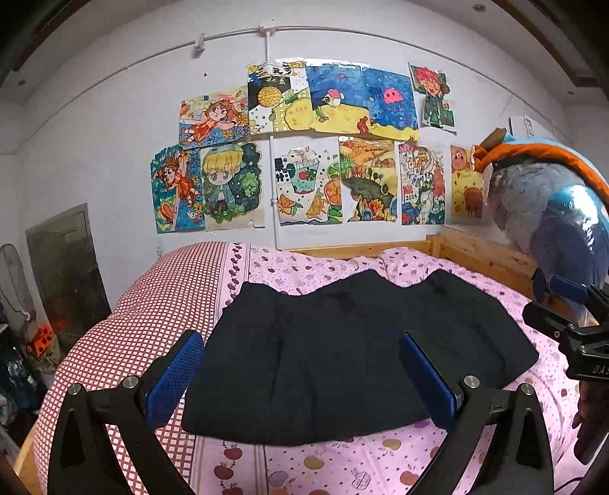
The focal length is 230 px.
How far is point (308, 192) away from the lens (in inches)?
35.85

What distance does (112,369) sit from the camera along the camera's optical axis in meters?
0.223

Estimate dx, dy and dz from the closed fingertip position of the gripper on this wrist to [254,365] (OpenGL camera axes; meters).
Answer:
(-0.051, -0.077, -0.112)

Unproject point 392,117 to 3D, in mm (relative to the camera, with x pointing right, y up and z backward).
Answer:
(400, 647, -825)

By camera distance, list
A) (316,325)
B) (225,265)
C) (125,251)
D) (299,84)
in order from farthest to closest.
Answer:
(125,251), (299,84), (225,265), (316,325)

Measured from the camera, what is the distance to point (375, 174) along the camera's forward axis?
2.971 ft

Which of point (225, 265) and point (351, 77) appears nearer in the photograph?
point (225, 265)

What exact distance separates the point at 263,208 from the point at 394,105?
29.69 inches

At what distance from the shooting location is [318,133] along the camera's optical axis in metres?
0.839

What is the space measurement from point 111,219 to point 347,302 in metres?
1.144

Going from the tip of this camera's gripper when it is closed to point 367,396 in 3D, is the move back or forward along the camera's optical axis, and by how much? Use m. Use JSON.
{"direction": "forward", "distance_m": 0.076}

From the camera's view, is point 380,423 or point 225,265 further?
point 225,265

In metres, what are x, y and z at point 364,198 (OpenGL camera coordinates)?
(0.267, 0.278, -0.936)

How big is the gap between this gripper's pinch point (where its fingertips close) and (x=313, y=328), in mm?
181

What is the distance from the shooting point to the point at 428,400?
0.070m

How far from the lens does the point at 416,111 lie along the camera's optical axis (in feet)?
2.684

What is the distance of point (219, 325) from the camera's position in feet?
0.974

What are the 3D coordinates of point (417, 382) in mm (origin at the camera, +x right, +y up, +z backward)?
(50, -49, -82)

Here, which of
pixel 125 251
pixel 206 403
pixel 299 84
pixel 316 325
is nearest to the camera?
pixel 206 403

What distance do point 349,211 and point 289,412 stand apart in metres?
0.859

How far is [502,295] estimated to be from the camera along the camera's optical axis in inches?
16.77

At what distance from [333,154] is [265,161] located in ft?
0.895

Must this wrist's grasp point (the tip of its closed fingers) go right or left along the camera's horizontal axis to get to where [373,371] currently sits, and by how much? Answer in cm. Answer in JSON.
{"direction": "right", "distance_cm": 7.9}

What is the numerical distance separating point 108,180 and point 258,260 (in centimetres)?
91.3

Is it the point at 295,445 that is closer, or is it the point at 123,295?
the point at 295,445

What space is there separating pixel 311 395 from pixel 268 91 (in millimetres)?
1002

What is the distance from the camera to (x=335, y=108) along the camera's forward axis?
0.804 metres
